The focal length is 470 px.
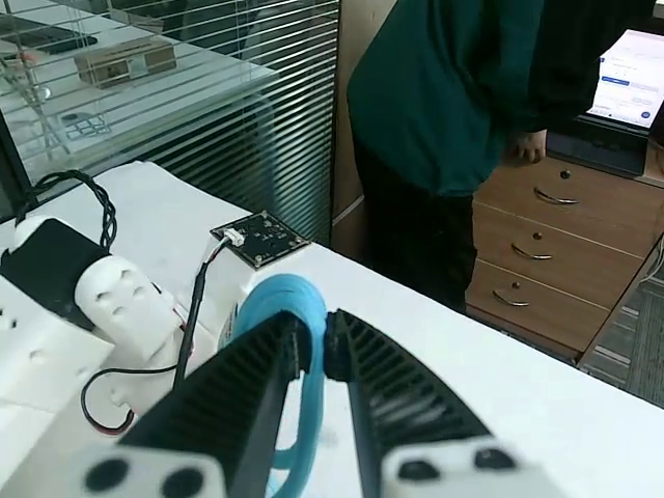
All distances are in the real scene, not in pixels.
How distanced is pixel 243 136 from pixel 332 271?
45.9 centimetres

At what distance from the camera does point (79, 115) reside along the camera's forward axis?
0.67m

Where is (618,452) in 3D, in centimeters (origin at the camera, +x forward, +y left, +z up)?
(43.4, -27.0, -19.5)

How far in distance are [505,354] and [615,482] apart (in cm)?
14.8

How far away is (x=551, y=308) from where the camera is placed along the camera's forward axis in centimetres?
139.0

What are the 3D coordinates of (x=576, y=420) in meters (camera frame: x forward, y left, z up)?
(0.457, -0.242, -0.173)

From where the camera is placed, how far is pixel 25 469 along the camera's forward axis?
0.39 m

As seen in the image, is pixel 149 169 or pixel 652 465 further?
pixel 149 169

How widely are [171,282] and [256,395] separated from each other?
18.92 inches

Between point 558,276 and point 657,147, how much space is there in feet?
1.34

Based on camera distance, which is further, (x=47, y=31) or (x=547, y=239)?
(x=547, y=239)

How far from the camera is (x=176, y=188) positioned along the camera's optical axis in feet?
2.21

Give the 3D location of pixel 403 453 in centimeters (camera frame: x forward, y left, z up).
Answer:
(8.0, -1.3, -3.6)

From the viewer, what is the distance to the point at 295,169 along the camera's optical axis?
3.662ft

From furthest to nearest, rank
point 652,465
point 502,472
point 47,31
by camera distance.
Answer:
point 47,31
point 652,465
point 502,472

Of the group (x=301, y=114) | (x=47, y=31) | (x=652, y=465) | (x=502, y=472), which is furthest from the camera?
(x=301, y=114)

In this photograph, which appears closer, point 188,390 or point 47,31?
point 188,390

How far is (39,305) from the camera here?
24.6 centimetres

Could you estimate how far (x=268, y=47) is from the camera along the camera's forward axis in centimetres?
89.7

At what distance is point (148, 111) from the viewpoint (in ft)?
2.48

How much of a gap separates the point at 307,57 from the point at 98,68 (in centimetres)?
45.3

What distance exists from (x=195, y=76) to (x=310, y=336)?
0.77 meters

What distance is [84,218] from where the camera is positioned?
0.61 m
